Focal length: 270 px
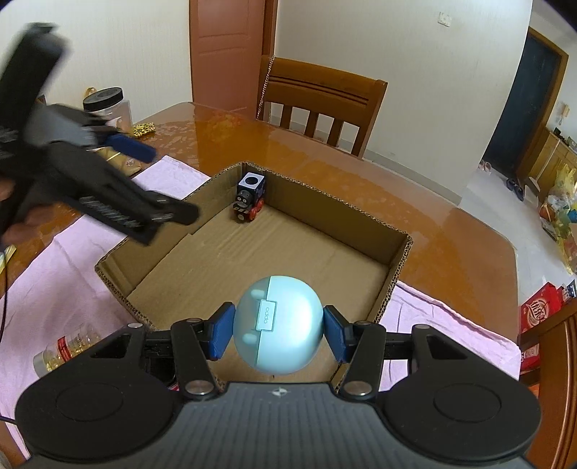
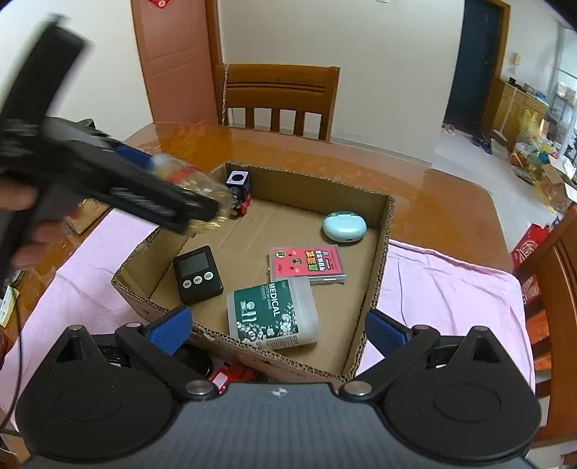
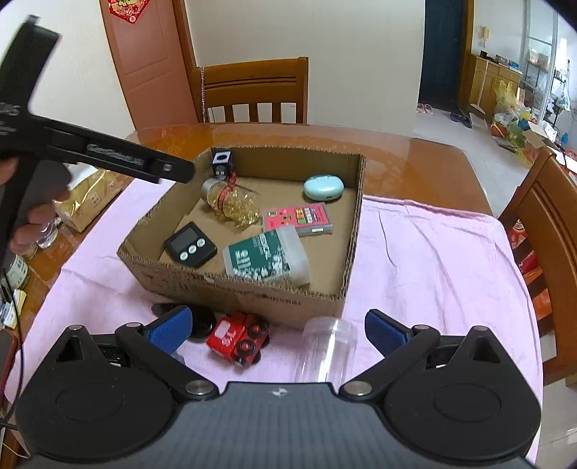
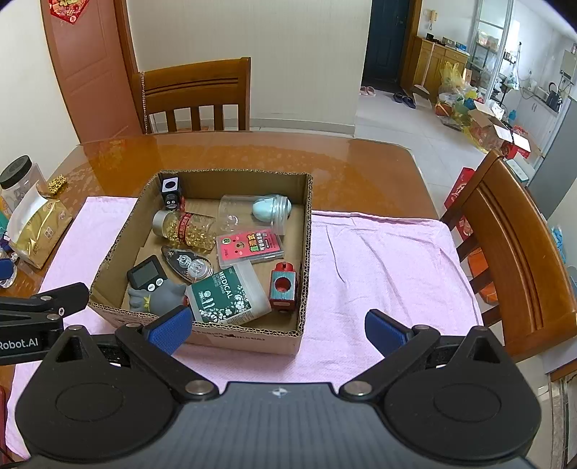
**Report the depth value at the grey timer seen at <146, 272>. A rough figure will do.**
333 millimeters

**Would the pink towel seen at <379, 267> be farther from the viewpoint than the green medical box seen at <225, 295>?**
yes

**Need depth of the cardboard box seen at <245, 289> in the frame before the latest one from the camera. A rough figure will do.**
230 millimeters

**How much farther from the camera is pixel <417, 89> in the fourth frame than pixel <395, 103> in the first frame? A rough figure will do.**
1138 millimeters

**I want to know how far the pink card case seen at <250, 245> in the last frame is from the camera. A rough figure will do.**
359 millimeters

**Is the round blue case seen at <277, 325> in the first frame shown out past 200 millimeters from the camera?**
no

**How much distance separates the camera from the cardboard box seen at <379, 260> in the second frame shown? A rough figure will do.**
269 millimeters

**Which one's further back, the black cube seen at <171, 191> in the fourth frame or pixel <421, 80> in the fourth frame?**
pixel <421, 80> in the fourth frame

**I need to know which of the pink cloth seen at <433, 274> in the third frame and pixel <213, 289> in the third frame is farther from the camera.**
the pink cloth seen at <433, 274> in the third frame

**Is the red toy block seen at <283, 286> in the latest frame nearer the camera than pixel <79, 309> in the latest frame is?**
no

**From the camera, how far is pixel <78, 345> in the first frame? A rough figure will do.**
201 millimeters

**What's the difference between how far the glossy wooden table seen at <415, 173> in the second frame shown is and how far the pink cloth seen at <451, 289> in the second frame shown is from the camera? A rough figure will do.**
185 millimeters

